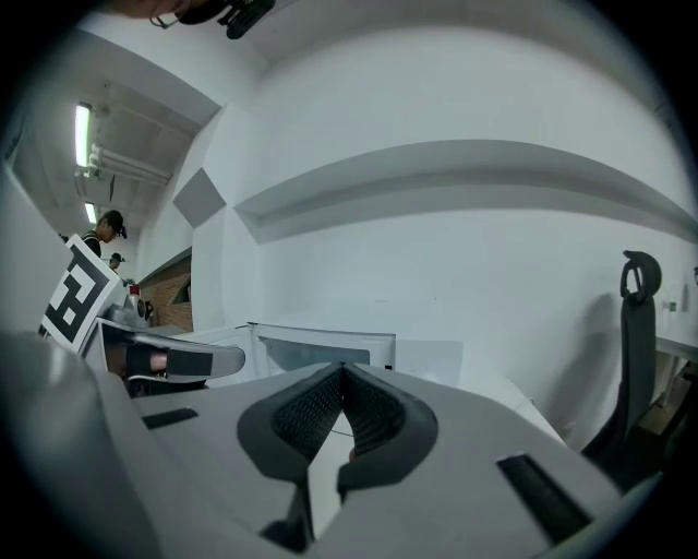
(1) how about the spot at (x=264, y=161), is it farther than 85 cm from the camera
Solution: no
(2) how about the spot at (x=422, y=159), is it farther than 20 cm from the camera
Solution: yes
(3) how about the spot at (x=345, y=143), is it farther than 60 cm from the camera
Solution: no
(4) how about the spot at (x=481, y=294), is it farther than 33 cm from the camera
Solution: yes
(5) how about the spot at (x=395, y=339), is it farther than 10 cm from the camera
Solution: yes
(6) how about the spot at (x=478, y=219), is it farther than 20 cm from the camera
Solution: yes
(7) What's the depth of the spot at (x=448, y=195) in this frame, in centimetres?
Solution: around 46.0 cm
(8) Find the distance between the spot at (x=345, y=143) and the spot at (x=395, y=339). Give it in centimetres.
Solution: around 54.6 cm
